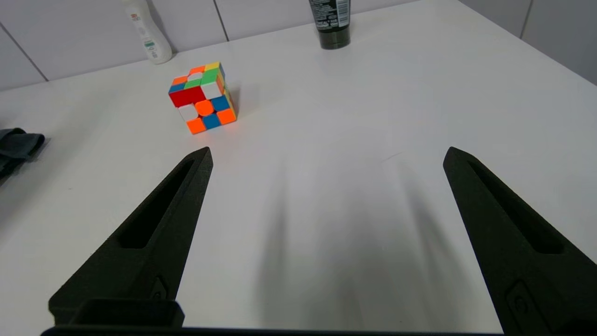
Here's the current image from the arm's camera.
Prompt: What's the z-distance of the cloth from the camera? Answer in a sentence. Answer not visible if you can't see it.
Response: Its depth is about 385 mm.

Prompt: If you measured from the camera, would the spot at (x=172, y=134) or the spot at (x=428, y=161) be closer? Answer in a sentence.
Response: The spot at (x=428, y=161) is closest.

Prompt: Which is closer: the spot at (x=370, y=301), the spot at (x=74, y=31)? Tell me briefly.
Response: The spot at (x=370, y=301), it seems.

